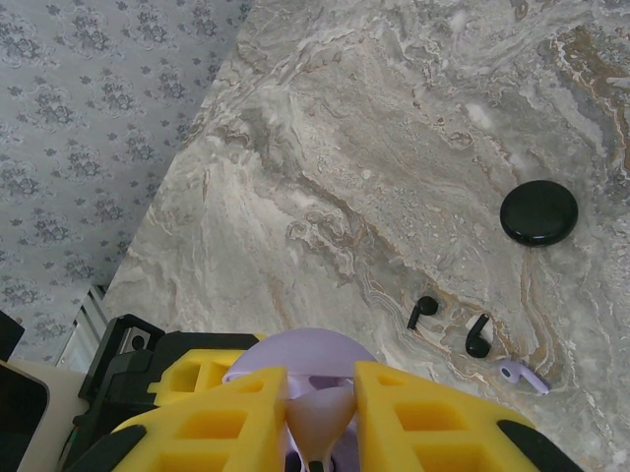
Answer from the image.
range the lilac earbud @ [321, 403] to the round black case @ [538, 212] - 24.6 cm
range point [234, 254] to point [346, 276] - 16.6 cm
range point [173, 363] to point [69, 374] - 4.2 cm
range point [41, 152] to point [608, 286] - 67.2 cm
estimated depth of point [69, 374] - 13.9 cm
